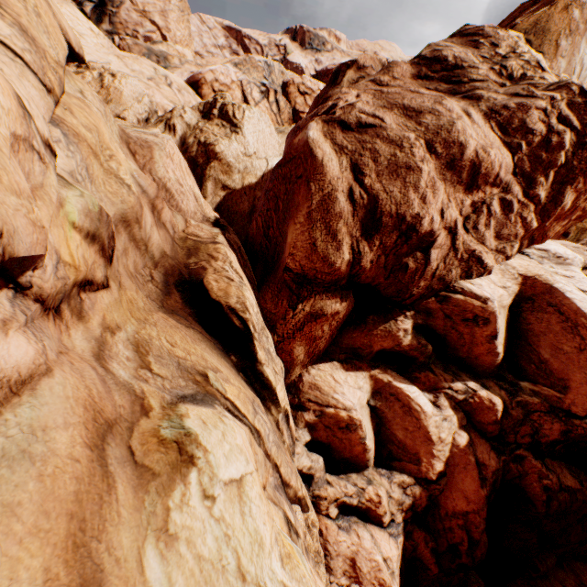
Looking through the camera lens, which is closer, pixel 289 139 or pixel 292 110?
pixel 289 139

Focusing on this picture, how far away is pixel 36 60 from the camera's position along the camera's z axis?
6445 millimetres

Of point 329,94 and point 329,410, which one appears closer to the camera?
point 329,410

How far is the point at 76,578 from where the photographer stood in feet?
8.86

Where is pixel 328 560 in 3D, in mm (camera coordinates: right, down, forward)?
(1136, 8604, 9445)

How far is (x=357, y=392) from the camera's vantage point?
1138 cm

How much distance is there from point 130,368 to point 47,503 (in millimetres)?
2892

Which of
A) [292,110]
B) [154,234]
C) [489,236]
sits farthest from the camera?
[292,110]

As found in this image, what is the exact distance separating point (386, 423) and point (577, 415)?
6.22 meters

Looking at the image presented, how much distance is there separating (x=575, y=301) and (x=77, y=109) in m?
16.9

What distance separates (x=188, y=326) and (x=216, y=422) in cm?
391

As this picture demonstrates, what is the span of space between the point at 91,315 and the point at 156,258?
164 inches

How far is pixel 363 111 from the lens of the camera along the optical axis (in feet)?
40.1

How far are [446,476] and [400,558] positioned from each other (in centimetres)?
304

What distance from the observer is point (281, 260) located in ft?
40.7

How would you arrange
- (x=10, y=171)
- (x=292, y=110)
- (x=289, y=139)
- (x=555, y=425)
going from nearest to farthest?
(x=10, y=171), (x=555, y=425), (x=289, y=139), (x=292, y=110)

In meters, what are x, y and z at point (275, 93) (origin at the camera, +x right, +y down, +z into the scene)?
(-2.58, -28.91, 42.34)

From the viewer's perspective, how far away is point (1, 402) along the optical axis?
307 centimetres

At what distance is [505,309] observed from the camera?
11.3 metres

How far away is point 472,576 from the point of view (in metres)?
11.9

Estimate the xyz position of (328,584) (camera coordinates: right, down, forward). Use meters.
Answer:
(0.98, 8.08, 8.15)

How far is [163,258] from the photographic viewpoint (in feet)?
31.5

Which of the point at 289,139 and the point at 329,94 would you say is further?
the point at 329,94
